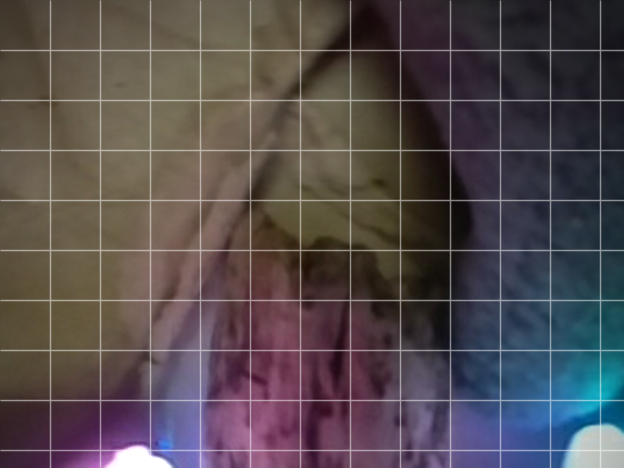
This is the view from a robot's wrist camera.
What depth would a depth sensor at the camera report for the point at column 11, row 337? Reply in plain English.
About 64 millimeters from the camera.
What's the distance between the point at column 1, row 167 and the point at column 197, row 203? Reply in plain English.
About 18 millimeters apart.
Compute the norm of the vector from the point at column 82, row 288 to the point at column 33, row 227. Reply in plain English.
Approximately 7 millimeters.
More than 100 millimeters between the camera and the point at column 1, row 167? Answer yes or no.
No
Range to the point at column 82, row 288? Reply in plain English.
62 millimeters, roughly.
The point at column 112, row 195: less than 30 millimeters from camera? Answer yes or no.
No
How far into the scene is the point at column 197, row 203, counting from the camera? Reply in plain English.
It's 61 millimeters away.
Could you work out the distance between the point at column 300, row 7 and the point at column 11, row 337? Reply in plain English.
I'd say 41 millimeters.
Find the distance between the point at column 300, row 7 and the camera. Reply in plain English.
Roughly 59 millimeters.
